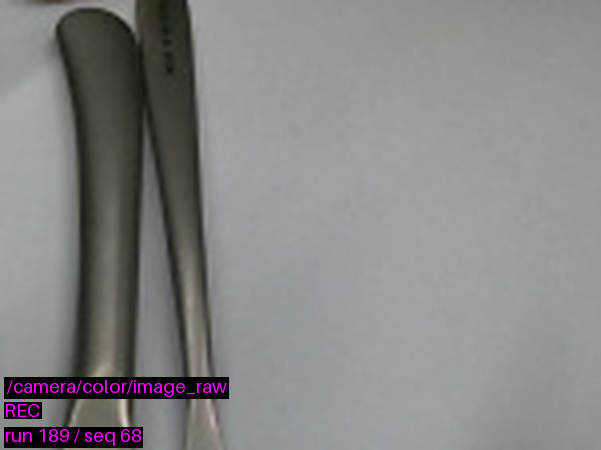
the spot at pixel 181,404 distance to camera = 15 cm
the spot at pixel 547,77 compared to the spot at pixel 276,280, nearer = The spot at pixel 276,280
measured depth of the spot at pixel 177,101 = 19 cm
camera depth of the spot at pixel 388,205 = 19 cm
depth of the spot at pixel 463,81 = 22 cm
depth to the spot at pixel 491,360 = 16 cm
